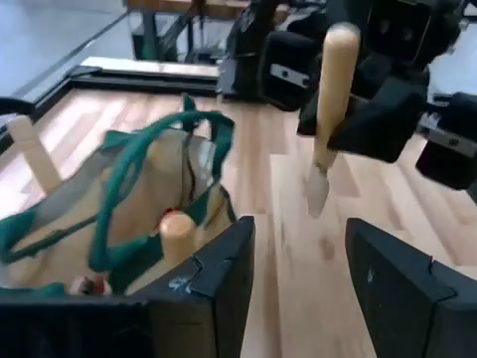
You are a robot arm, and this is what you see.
**From the tips of the fingers, how far forward along the approach axis is the trowel near (328, 109) in m? Roughly is fine.**
Around 0.09 metres.

**What is the up/down distance the TCP must travel in the tool frame to align with the trowel near (328, 109) in m? Roughly is fine.**
0.03 metres up.

**Looking at the gripper, is the trowel near (328, 109) off to its left or its right?**
Right.

